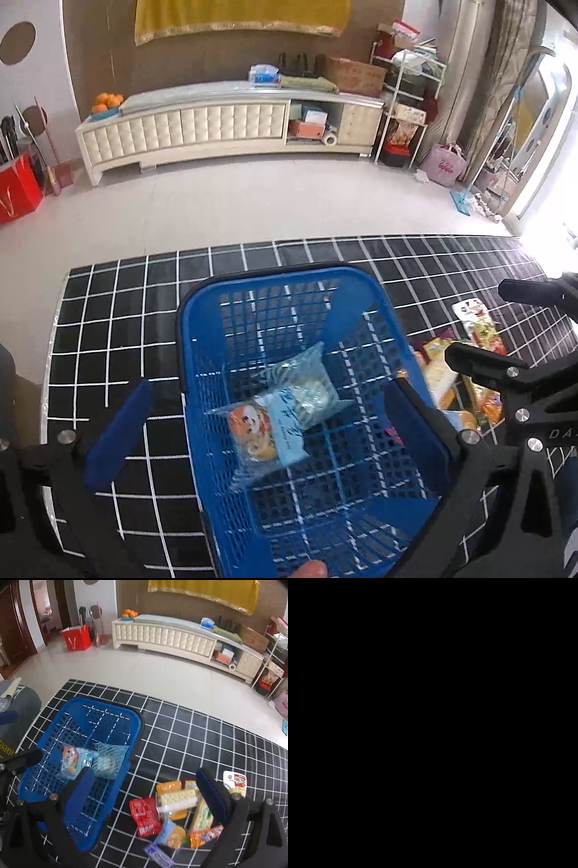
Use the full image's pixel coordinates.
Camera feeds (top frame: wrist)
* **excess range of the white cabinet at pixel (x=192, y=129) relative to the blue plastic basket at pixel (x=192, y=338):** 94.5 cm
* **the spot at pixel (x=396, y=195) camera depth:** 137.0 cm
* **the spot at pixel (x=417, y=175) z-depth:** 151.1 cm
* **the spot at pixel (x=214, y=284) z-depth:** 21.3 cm
